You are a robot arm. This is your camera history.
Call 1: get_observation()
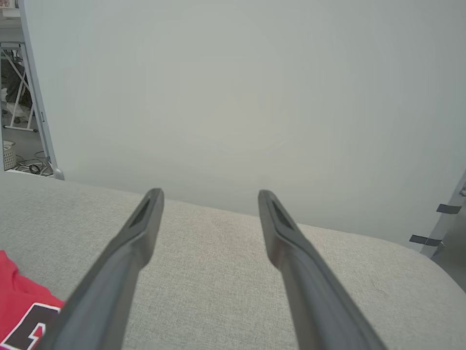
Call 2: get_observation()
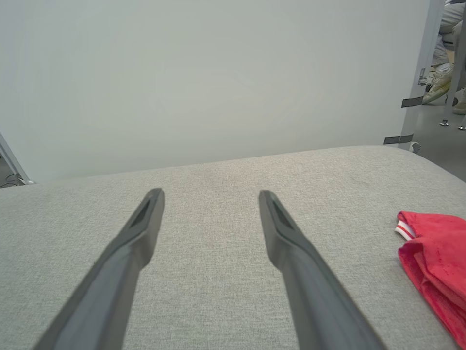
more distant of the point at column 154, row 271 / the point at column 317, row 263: The point at column 154, row 271.
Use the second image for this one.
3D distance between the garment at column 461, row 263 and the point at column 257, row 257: 167 mm.
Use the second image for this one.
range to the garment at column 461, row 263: 208 mm.
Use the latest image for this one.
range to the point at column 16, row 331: 198 mm.
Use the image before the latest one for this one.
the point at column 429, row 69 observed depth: 485 mm.
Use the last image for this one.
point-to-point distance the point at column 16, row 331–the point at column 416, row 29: 801 mm.
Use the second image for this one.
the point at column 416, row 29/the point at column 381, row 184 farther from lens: The point at column 416, row 29.
